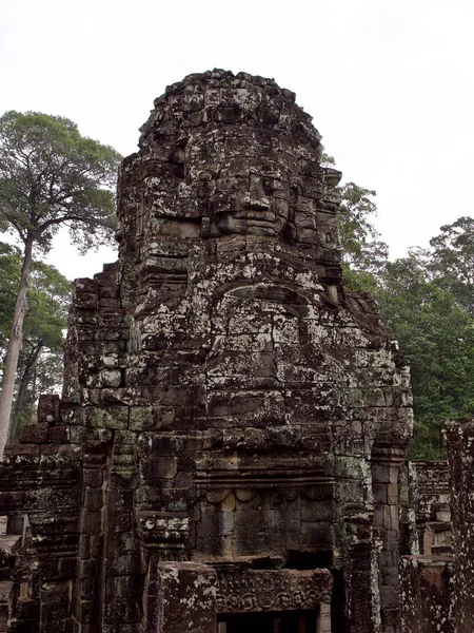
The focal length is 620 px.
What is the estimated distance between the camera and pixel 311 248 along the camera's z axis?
271 inches

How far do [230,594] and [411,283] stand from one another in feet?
66.5

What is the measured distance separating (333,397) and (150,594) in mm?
2456

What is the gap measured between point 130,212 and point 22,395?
2321 centimetres

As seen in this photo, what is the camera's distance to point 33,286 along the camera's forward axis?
26984 mm

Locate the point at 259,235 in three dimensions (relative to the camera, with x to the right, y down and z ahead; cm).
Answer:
(23, -81, 626)

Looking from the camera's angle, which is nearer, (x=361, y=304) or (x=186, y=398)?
(x=186, y=398)

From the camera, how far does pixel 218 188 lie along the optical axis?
6.33 meters

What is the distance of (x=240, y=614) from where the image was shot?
5215mm

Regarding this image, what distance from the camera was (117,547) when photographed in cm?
538

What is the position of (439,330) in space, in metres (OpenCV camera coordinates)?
(5.77, 0.40, 17.66)

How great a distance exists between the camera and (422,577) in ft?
8.76

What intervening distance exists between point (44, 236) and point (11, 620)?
1633 centimetres

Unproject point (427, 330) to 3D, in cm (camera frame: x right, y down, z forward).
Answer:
(551, 41, 1797)

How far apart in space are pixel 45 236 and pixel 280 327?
17021mm

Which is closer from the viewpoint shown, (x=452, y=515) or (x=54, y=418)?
(x=452, y=515)

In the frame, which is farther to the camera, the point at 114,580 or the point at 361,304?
the point at 361,304

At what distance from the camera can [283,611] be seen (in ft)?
16.5

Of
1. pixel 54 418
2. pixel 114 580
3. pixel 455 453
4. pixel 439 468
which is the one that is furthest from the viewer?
pixel 439 468

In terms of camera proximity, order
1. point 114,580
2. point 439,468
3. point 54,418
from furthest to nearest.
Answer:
1. point 439,468
2. point 54,418
3. point 114,580

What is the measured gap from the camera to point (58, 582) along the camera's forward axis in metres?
5.85

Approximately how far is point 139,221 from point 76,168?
49.6 ft

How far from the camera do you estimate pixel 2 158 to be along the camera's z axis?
2017cm
